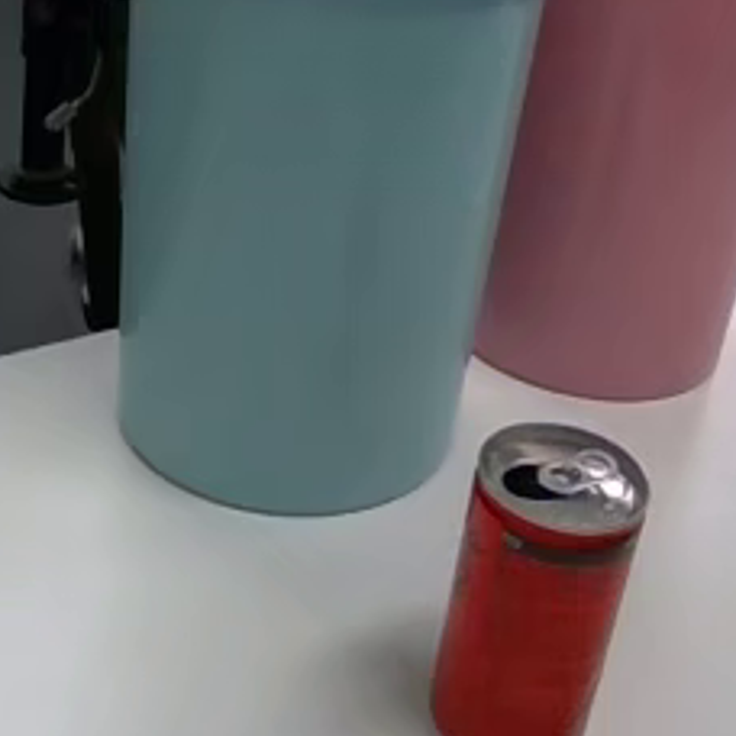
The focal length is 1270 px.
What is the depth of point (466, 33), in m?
0.429
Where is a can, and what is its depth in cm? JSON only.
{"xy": [543, 605], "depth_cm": 36.8}
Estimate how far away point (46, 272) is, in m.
2.486
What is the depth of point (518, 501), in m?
0.367
